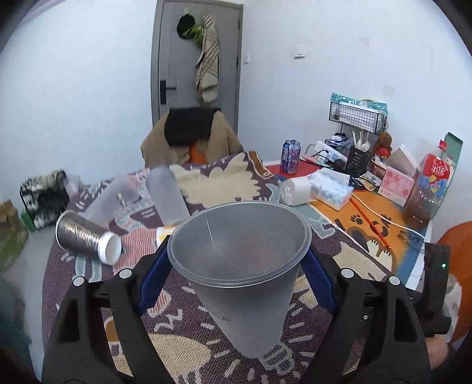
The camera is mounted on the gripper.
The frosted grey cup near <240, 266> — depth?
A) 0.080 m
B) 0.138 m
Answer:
B) 0.138 m
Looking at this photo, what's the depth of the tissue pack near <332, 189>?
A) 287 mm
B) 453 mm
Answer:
B) 453 mm
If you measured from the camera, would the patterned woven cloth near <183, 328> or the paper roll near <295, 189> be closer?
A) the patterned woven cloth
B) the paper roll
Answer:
A) the patterned woven cloth
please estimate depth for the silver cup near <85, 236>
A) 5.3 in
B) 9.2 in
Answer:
B) 9.2 in
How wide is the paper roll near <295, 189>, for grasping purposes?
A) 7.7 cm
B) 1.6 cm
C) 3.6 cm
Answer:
A) 7.7 cm
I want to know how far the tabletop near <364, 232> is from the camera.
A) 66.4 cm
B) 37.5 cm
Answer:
B) 37.5 cm
